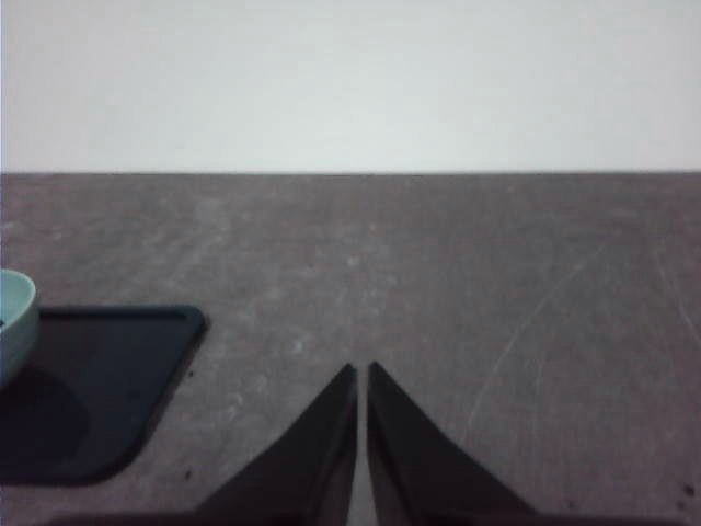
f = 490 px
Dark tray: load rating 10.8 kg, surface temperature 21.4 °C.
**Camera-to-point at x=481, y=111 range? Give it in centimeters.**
around 65.4 cm

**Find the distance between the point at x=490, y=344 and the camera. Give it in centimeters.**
around 35.3 cm

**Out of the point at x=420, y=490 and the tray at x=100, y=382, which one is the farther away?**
the tray at x=100, y=382

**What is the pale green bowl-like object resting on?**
A dark tray

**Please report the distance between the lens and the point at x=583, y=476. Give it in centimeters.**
around 25.5 cm

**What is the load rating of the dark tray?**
10.8 kg

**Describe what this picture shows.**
A mottled dark grey-brown surface in front of a plain pale background, with a dark tray and part of a pale green bowl-like object at the left edge and the dark tips of a gripper at the bottom.

